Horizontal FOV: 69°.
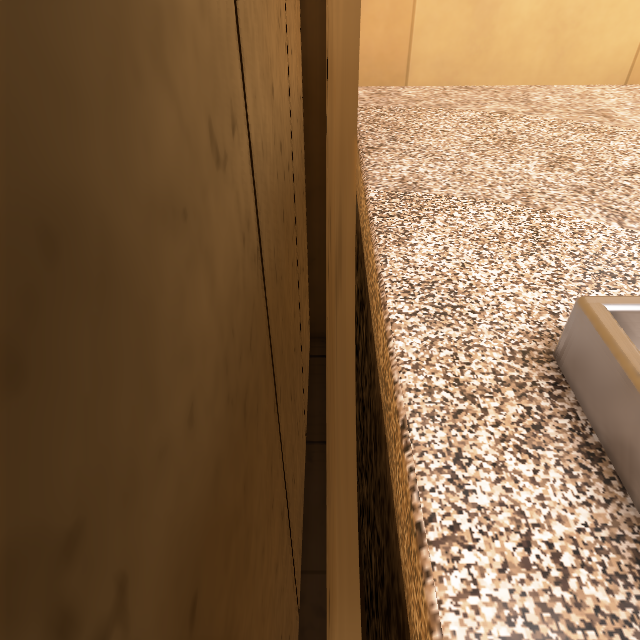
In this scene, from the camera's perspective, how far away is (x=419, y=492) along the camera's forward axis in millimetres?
280

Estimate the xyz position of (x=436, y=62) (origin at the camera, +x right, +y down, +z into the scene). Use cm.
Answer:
(28.5, -62.9, 112.8)

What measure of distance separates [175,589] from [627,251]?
521mm

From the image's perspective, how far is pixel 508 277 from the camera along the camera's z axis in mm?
453

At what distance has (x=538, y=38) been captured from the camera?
1.094 m

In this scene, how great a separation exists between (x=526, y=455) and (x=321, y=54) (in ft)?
3.634

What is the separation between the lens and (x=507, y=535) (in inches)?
10.16

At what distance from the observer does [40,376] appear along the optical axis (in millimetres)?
95

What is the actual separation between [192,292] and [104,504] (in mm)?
101

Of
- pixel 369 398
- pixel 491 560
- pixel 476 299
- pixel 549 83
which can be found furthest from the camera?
pixel 549 83

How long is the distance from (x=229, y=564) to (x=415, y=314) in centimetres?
24.4

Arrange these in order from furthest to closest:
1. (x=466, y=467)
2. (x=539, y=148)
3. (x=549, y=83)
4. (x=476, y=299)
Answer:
(x=549, y=83)
(x=539, y=148)
(x=476, y=299)
(x=466, y=467)

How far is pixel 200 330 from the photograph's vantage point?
0.710 ft

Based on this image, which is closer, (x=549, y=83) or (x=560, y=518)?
(x=560, y=518)

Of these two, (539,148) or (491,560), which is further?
(539,148)

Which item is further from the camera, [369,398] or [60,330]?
[369,398]

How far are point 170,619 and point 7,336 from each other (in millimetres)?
142

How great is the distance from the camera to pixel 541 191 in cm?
60.4

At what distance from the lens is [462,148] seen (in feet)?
2.390

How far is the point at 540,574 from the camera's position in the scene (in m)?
0.242

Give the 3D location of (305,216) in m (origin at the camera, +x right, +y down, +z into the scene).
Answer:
(-0.042, -0.299, 1.335)

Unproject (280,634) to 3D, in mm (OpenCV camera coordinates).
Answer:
(-51, 405, 595)

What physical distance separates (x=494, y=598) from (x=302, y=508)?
0.986m
